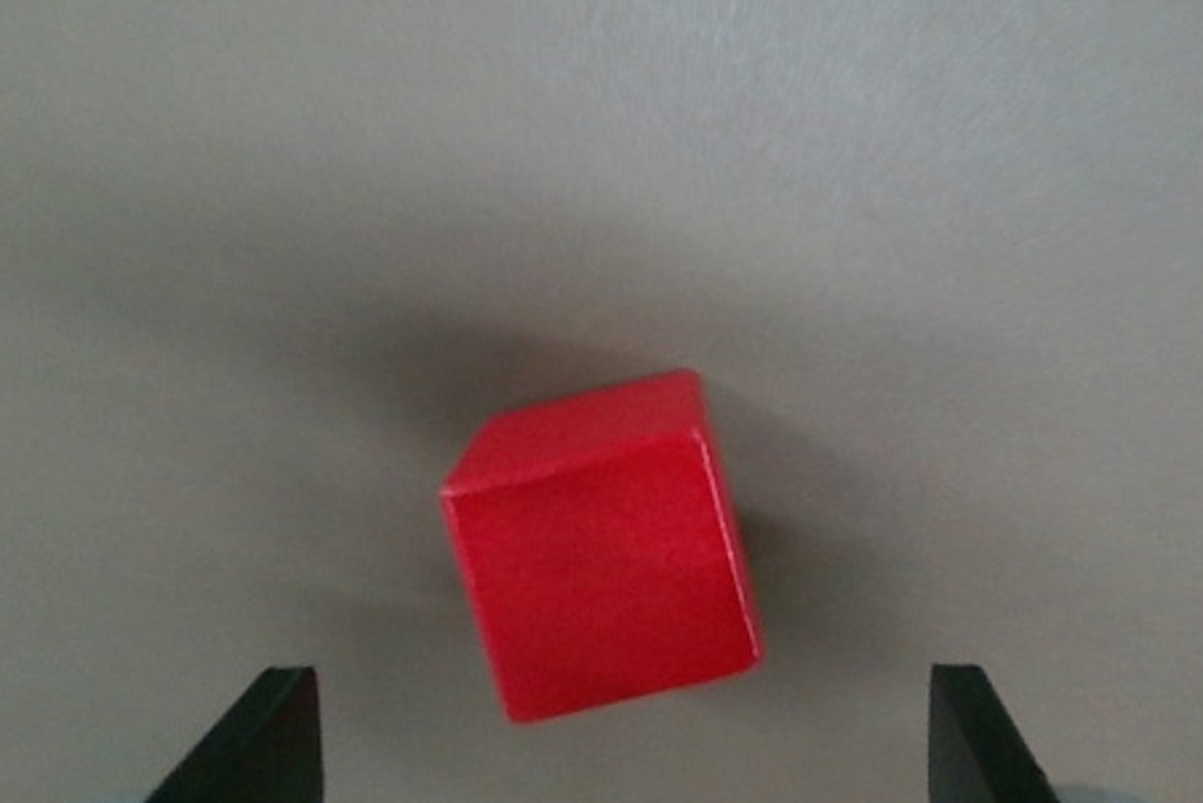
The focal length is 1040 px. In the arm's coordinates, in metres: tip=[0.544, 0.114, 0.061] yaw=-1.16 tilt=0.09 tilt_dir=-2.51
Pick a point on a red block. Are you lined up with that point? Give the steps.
Red block: pixel (590, 521)
Spot straight below the gripper: (631, 624)
Offset right in the picture ~ -0.006 m
Offset up in the picture ~ 0.020 m
Picture right, in the arm's axes = (cos(yaw), sin(yaw)) = (cos(-1.16), sin(-1.16)) = (0.399, -0.917)
Picture up, in the arm's axes = (-sin(yaw), cos(yaw)) = (0.917, 0.399)
Move = offset right * picture right + offset up * picture up = -0.006 * (0.399, -0.917) + 0.020 * (0.917, 0.399) = (0.016, 0.013) m
Target = tip + move = (0.544, 0.114) + (0.016, 0.013) = (0.560, 0.127) m
Length of the move = sqrt(0.016**2 + 0.013**2) = 0.021 m
Lined up (within 0.02 m)? 0.021 >= 0.02, so no
